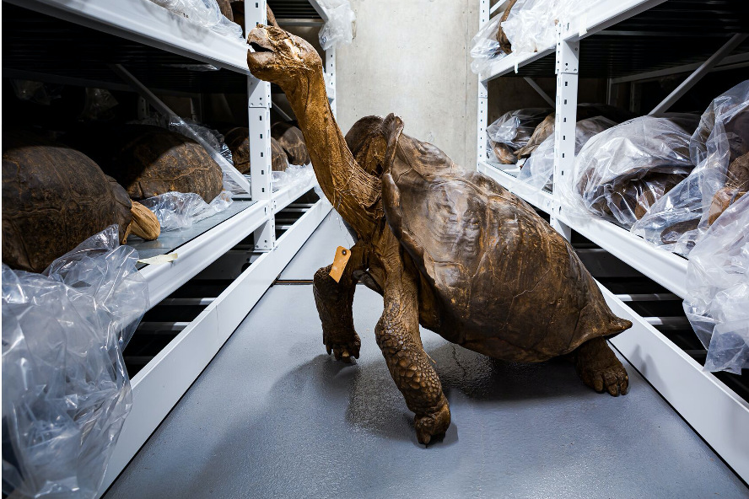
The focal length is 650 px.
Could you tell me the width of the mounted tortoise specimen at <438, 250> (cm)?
60 cm
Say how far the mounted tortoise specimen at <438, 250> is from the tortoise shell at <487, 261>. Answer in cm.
13 cm
